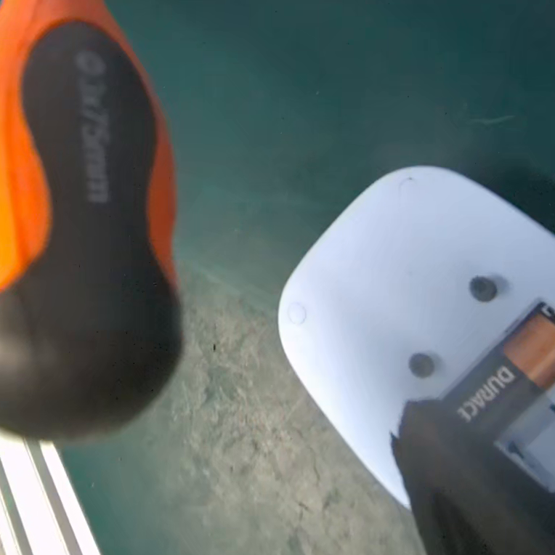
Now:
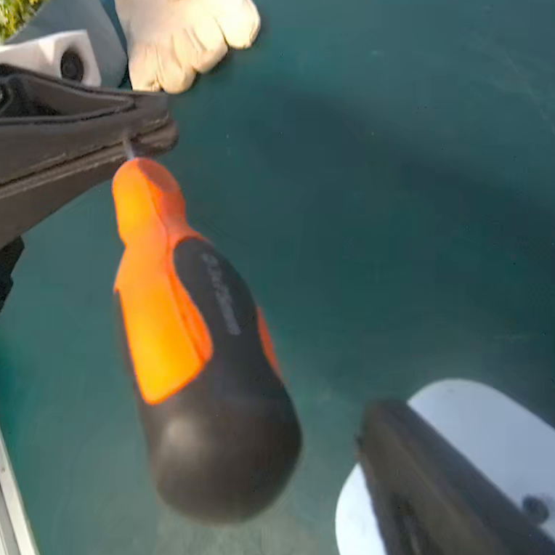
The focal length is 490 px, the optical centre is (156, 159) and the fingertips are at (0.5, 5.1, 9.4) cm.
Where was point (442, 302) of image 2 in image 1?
[415, 85]
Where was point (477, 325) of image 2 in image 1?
[452, 107]
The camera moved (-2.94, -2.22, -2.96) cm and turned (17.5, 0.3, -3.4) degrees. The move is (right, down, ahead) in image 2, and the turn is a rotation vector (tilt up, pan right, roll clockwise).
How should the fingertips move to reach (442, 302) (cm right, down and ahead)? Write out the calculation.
Same point in image 1: (415, 85)
Lens distortion: small, but non-square pixels can throw off triangulation
Estimated depth: about 24.7 cm
Right of the camera: about 14.4 cm
Down from the camera: about 6.8 cm
Offset = (right, down, depth) - fingertips = (14.4, 6.8, 24.7) - (0.5, 5.1, 9.4) = (13.9, 1.7, 15.3) cm
Would closing now pinch that exact spot? no
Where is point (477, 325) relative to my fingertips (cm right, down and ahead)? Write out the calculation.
Same point in image 1: (452, 107)
Lens distortion: small, but non-square pixels can throw off triangulation
Estimated depth: about 23.4 cm
Right of the camera: about 15.4 cm
Down from the camera: about 7.4 cm
Offset = (right, down, depth) - fingertips = (15.4, 7.4, 23.4) - (0.5, 5.1, 9.4) = (14.9, 2.3, 14.0) cm
Would closing now pinch that exact spot? no
